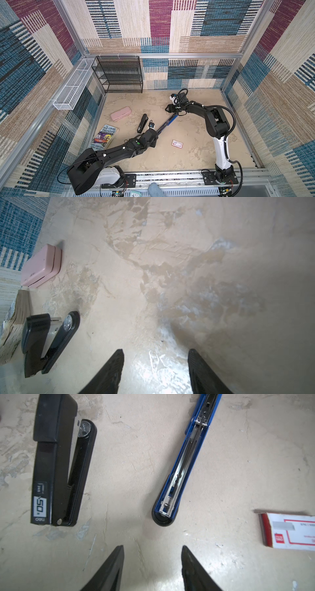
Question: Between the pink pencil case at (40, 267) and the spot at pixel (181, 299), what's the distance? Tell me briefly.
Answer: They're about 331 millimeters apart.

Question: How far is the spot at pixel (31, 341) from the spot at pixel (231, 295)? Tell me briefly.
Answer: That's roughly 275 millimeters.

Question: If I'm looking through this camera, how far away is the spot at pixel (118, 262)? Tell me briefly.
Answer: The spot at pixel (118, 262) sits about 178 millimeters away.

